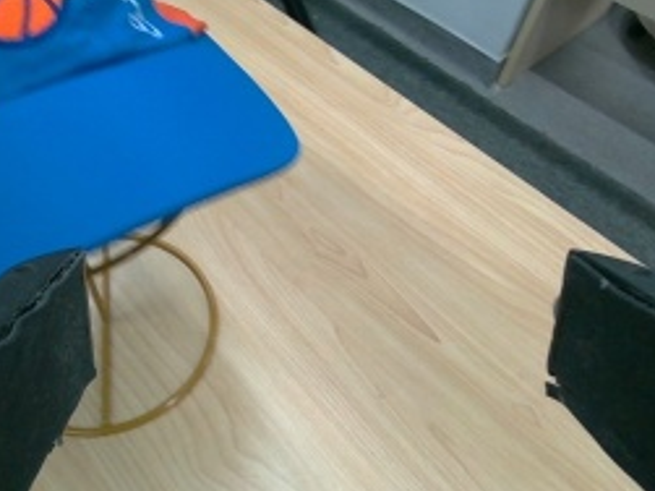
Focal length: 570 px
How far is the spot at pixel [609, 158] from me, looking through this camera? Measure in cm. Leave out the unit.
147.5

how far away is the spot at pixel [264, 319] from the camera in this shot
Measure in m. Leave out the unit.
0.408

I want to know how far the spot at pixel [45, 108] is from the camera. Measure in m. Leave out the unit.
0.168

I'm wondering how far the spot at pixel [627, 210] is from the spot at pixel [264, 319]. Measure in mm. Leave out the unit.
1251

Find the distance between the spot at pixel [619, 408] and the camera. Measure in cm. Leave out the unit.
8.2

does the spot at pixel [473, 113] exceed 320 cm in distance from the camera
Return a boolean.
false

